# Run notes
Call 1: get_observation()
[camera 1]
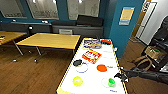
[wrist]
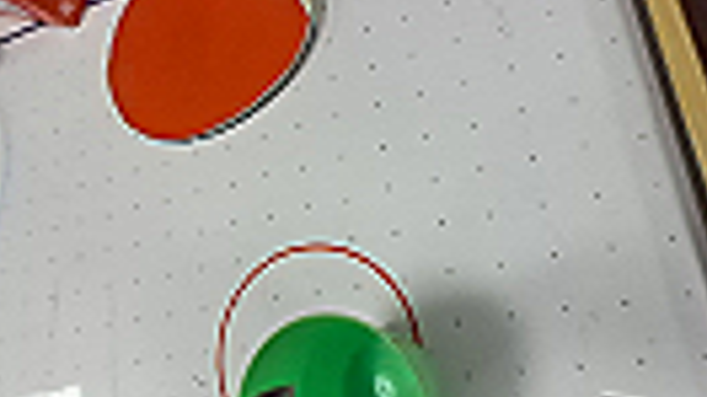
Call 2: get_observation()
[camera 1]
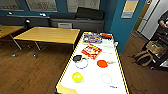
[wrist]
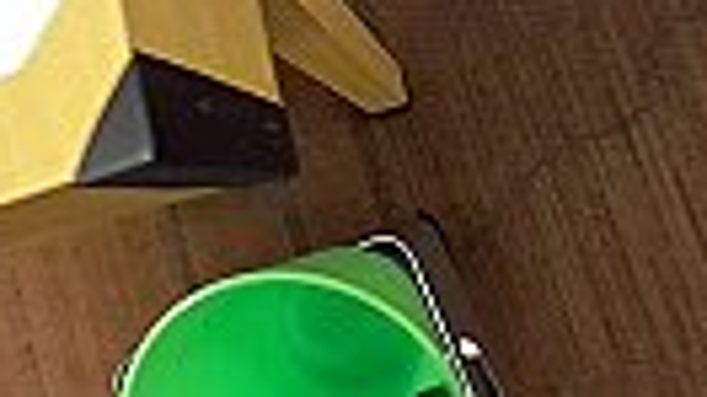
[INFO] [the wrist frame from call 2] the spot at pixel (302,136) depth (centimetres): 103.4
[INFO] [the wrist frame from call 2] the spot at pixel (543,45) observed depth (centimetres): 85.2
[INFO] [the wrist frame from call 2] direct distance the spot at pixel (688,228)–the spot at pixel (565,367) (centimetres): 32.0
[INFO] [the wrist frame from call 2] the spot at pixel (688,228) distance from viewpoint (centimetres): 78.2
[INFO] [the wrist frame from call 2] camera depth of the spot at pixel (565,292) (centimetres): 85.0
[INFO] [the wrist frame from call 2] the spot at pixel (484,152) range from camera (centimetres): 89.6
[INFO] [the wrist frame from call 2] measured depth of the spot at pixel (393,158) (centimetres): 96.7
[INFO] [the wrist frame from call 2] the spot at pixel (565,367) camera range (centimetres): 85.3
